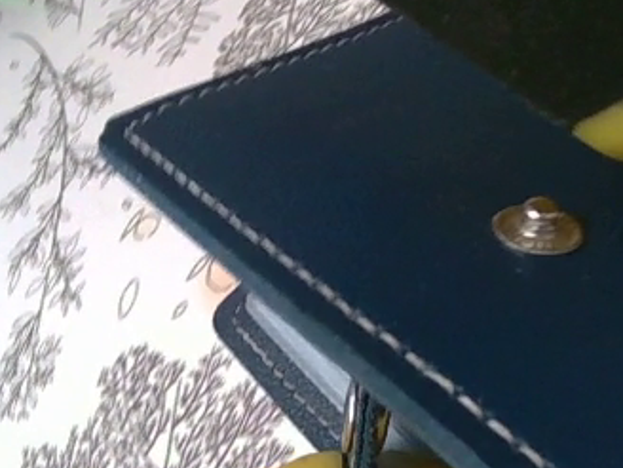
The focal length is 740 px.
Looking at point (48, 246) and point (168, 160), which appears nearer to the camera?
point (168, 160)

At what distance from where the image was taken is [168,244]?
152mm

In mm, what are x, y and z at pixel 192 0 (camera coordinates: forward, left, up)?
(194, 31, 61)

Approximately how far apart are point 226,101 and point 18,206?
0.104 metres

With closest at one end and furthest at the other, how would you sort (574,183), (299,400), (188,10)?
1. (574,183)
2. (299,400)
3. (188,10)

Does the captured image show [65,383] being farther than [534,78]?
Yes

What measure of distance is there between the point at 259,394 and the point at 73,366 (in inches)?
1.72

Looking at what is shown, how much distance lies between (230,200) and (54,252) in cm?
9.9

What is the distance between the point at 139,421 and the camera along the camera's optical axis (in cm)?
13.2

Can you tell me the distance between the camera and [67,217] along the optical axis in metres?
0.171

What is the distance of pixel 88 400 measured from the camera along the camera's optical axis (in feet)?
0.461

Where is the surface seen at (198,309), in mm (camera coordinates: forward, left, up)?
(139, 21, -14)

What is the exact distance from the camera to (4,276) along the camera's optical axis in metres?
0.170

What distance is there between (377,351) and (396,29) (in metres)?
0.063

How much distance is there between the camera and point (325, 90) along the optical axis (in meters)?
0.099

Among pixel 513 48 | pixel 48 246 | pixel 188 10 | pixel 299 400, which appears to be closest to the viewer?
pixel 513 48

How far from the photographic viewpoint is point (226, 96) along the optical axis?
98 mm

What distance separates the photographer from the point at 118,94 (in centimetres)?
18.7

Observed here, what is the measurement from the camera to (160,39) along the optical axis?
0.192m

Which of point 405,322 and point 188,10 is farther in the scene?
point 188,10

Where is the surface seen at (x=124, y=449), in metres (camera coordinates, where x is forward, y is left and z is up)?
(0.131, 0.032, -0.037)

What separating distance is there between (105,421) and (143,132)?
6.6 cm

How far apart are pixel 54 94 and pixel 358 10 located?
3.49 inches
